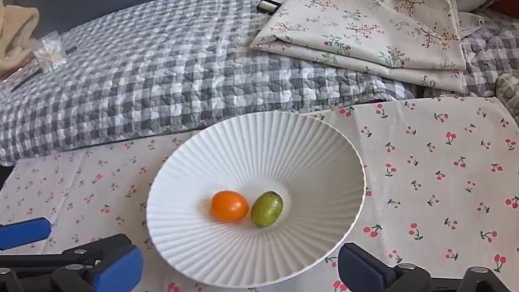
Would it be a mistake to say the green fruit at (266,208) is bigger than the white ribbed plate at (294,155)? Yes
If the left arm grips the orange tomato at (229,206) across its width and the right arm grips the white ribbed plate at (294,155) the same way, which arm's gripper is open narrower, left arm or right arm? Left arm
